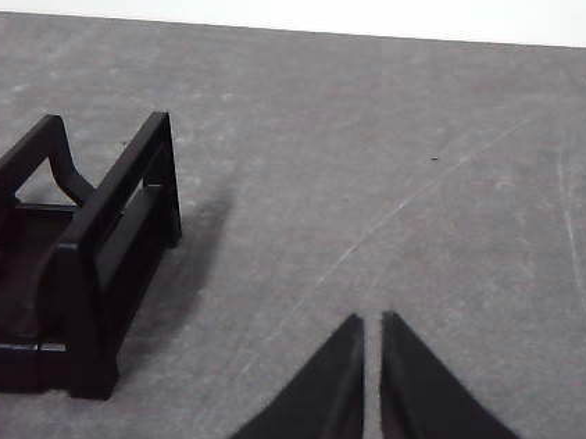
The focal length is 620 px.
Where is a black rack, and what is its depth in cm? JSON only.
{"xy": [31, 289], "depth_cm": 27.9}
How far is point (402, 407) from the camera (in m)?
0.089
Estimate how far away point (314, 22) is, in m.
0.703
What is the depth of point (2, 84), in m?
0.524
